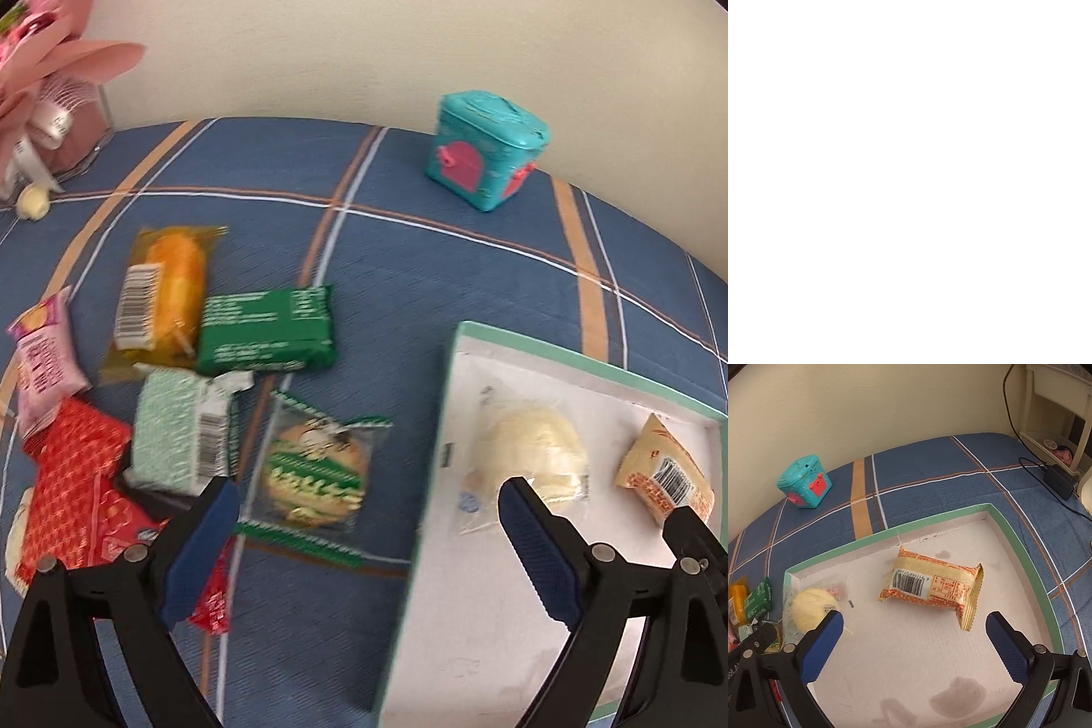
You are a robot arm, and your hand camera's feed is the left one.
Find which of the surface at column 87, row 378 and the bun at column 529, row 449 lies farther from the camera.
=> The more distant is the surface at column 87, row 378.
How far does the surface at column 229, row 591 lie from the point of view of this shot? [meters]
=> The surface at column 229, row 591 sits about 0.143 meters away.
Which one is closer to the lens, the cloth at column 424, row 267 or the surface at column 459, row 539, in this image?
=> The surface at column 459, row 539 is closest.
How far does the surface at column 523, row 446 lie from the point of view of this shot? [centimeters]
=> It's about 14.0 centimeters away.
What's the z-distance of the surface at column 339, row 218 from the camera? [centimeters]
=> Roughly 24.3 centimeters.
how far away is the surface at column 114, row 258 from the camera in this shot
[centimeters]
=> I'd say 21.9 centimeters.
